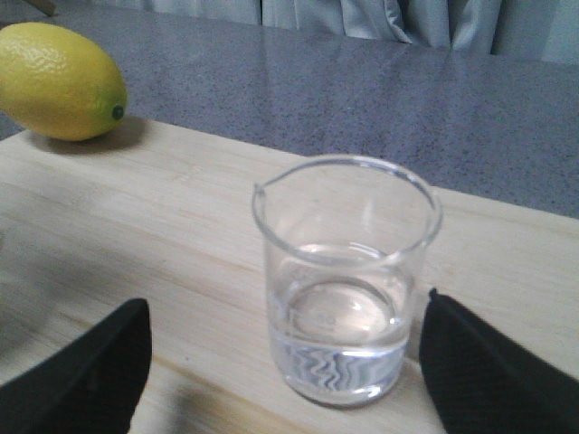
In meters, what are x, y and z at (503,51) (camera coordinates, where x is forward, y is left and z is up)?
(0.486, -0.229, 0.169)

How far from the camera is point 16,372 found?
5.73 inches

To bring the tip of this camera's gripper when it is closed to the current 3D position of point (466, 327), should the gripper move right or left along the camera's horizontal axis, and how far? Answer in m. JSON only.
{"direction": "right", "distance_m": 0.036}

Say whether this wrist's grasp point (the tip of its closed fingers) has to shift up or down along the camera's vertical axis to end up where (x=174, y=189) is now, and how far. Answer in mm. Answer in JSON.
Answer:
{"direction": "up", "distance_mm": 41}

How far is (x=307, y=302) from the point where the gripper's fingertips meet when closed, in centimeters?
2.2

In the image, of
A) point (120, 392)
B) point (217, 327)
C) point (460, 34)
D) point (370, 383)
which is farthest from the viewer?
point (460, 34)

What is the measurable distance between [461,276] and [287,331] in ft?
0.26

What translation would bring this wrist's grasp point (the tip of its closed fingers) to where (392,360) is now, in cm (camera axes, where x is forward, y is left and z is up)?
(1.8, -3.0, -1.5)

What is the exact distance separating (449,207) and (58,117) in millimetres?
215

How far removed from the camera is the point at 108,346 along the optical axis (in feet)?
0.28

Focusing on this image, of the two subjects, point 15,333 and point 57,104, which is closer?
point 15,333

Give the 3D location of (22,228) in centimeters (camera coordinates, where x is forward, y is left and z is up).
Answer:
(20.7, 12.5, -1.0)

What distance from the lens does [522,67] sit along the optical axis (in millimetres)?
442

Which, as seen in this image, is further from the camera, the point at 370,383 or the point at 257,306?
the point at 257,306

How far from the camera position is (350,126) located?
1.106 ft

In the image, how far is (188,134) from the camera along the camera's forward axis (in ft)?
0.94

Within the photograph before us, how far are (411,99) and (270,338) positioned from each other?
0.944 ft

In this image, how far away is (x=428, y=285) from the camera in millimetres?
175

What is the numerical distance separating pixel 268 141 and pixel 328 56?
208mm

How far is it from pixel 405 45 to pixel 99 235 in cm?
42.2

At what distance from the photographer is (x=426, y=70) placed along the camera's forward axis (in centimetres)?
43.8

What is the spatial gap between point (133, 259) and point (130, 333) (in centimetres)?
10.0

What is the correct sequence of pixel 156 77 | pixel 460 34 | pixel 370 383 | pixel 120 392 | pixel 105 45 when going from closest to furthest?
pixel 120 392 → pixel 370 383 → pixel 156 77 → pixel 460 34 → pixel 105 45

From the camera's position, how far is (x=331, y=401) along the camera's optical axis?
0.13 m

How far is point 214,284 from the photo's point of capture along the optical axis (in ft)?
0.58

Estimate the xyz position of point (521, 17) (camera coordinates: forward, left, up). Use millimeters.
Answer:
(469, -240, 199)

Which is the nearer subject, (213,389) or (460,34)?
(213,389)
